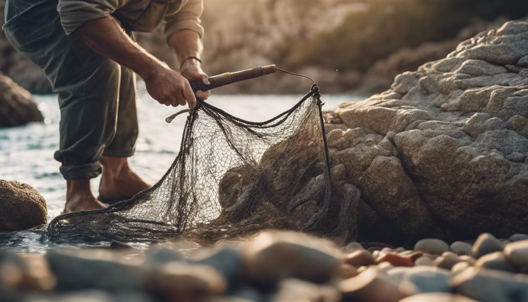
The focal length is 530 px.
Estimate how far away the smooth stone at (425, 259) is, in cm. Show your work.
Edges: (414, 262), (434, 262)
True span ~ 10.1 cm
Span in pixels = 434 - 414 = 20 px
Depth = focal length * true span / span in pixels = 530 * 10.1 / 20 = 267.6 cm
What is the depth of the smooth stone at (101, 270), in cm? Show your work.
Edges: (49, 266), (144, 281)
True span ~ 31.8 cm
Span in pixels = sqrt((144 - 49)**2 + (281 - 266)**2) = 96 px
Depth = focal length * true span / span in pixels = 530 * 31.8 / 96 = 175.6 cm
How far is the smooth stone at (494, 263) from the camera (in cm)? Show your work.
Edges: (475, 263), (514, 269)
True span ~ 16.8 cm
Span in pixels = sqrt((514 - 475)**2 + (269 - 263)**2) = 39 px
Depth = focal length * true span / span in pixels = 530 * 16.8 / 39 = 228.3 cm
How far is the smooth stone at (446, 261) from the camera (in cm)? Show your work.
Edges: (439, 267), (455, 254)
True span ~ 10.5 cm
Span in pixels = sqrt((455 - 439)**2 + (267 - 254)**2) = 21 px
Depth = focal length * true span / span in pixels = 530 * 10.5 / 21 = 265.0 cm
